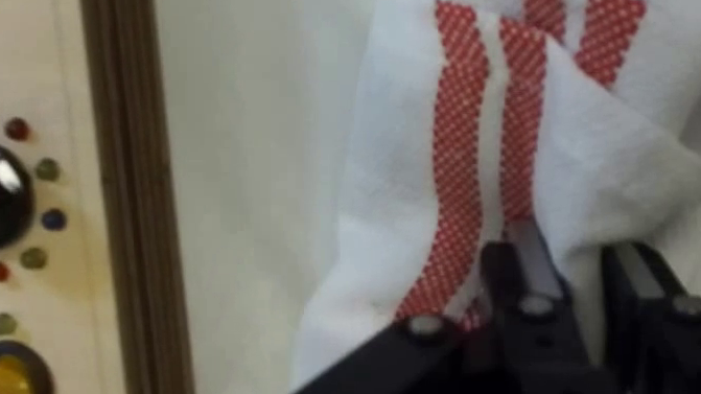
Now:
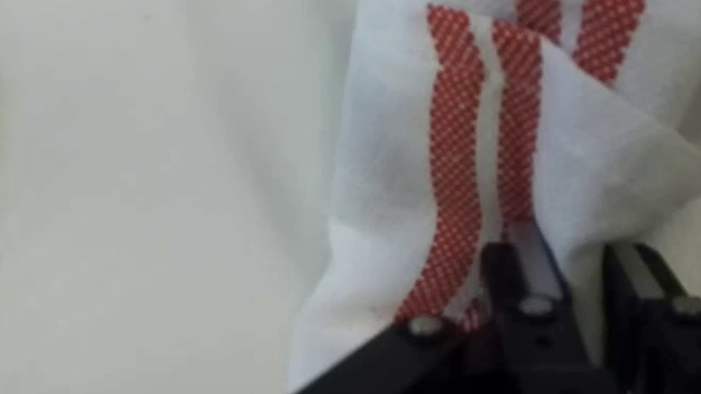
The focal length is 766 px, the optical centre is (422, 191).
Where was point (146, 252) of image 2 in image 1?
hidden
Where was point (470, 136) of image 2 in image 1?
moved
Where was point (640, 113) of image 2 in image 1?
moved
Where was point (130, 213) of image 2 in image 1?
hidden
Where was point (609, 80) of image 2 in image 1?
moved
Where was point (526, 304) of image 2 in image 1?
on the gripper
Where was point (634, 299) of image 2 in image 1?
on the gripper
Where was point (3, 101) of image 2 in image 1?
out of view
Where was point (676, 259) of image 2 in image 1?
moved
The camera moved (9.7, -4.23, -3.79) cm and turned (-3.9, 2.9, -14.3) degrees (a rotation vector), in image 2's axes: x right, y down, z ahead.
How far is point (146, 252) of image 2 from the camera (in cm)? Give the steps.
In image 1: hidden, so can't triangulate
Estimated depth ≈ 22.2 cm
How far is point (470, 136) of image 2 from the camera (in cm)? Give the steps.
In image 1: it moved, so can't triangulate
Estimated depth ≈ 15.8 cm
